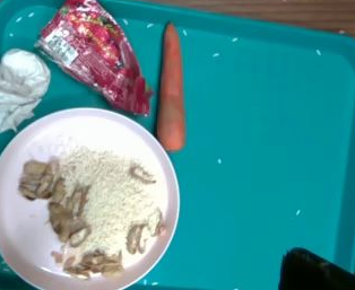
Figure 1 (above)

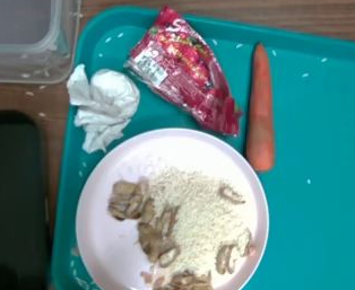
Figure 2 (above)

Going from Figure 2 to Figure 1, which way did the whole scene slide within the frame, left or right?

Left

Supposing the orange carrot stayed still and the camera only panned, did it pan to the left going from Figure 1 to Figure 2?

Yes

